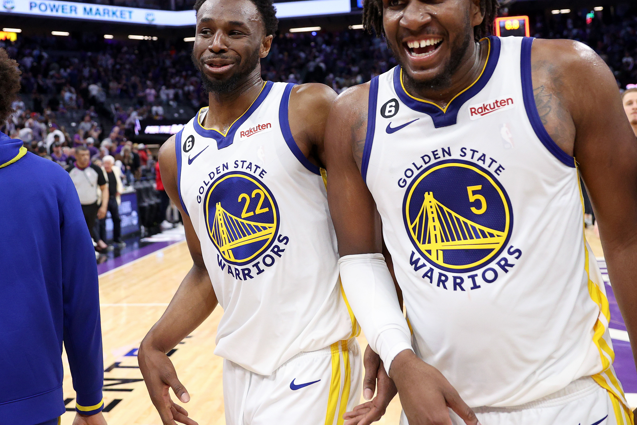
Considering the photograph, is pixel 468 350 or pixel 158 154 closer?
pixel 468 350

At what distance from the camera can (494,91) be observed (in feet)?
4.68

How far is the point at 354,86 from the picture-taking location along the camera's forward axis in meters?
1.55

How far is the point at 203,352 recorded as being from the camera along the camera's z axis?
17.2 ft

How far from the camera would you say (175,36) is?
30288 mm

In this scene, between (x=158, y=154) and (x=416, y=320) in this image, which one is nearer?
(x=416, y=320)

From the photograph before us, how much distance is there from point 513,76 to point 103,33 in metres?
30.4

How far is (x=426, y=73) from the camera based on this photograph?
142cm

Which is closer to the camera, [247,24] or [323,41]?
[247,24]

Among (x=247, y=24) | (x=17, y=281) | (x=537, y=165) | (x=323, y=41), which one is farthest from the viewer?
(x=323, y=41)

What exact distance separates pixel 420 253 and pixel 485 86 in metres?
0.40

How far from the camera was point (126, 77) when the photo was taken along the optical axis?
87.7 ft

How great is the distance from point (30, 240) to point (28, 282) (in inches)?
4.4

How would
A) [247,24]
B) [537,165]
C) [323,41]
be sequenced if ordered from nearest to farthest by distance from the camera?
1. [537,165]
2. [247,24]
3. [323,41]

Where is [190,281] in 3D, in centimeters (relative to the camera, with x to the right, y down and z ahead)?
(-45, 24, 235)

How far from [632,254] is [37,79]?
24563 mm

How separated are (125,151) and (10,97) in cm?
1138

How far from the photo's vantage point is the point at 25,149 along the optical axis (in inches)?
75.4

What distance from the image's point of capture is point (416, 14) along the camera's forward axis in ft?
4.55

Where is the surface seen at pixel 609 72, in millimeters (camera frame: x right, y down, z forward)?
(605, -290, 1329)

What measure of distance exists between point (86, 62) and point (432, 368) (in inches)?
1081

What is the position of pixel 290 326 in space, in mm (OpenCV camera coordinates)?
(-83, 340, 1994)

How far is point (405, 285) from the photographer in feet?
5.01
